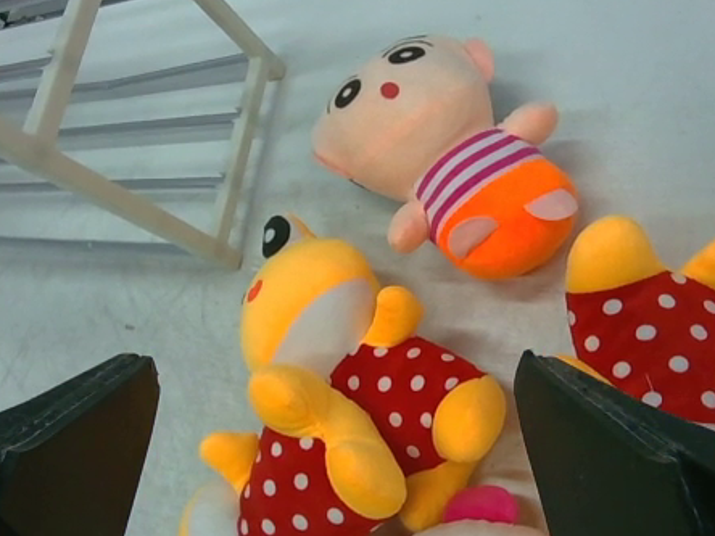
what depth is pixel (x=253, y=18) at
Pixel (x=253, y=18) sits about 0.586 m away.

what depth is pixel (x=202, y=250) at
Pixel (x=202, y=250) sits about 0.465 m away.

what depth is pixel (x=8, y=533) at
Pixel (x=8, y=533) sits about 0.086 m away.

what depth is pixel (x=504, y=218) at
Pixel (x=504, y=218) sits about 0.345 m away.

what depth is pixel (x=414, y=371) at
Pixel (x=414, y=371) sits about 0.345 m away.

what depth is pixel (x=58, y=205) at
Pixel (x=58, y=205) sits about 0.624 m away.

